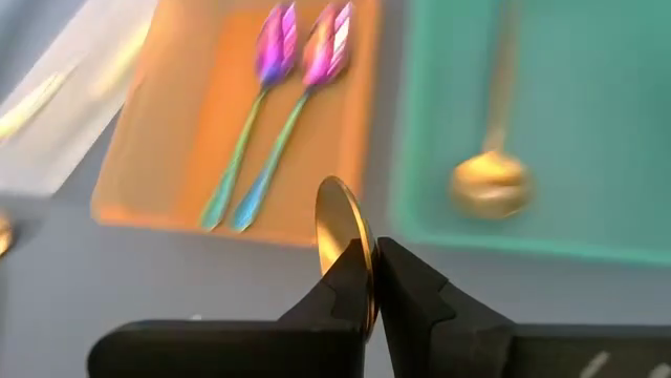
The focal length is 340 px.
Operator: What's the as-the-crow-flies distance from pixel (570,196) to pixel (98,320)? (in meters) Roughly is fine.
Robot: Roughly 0.38m.
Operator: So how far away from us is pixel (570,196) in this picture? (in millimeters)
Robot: It's about 227mm away.
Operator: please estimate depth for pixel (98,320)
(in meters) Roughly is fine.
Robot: Around 0.29m.
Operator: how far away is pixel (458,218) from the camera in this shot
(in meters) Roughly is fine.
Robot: It's 0.24m away.
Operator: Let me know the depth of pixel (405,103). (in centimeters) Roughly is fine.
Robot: Maybe 28cm.
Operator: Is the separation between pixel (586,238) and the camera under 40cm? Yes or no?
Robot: Yes.
